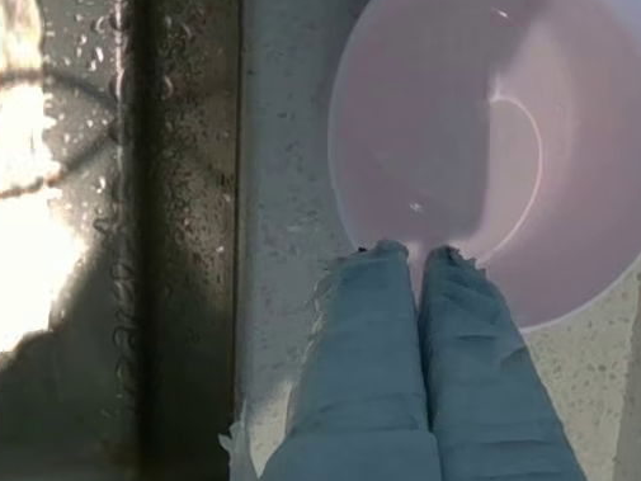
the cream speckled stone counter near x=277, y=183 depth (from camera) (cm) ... 27.2
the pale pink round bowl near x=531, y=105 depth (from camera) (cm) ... 29.2
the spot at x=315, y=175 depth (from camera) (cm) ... 27.6
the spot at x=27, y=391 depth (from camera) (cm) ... 46.4
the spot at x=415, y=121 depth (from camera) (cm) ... 28.0
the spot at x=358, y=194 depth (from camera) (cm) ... 25.4
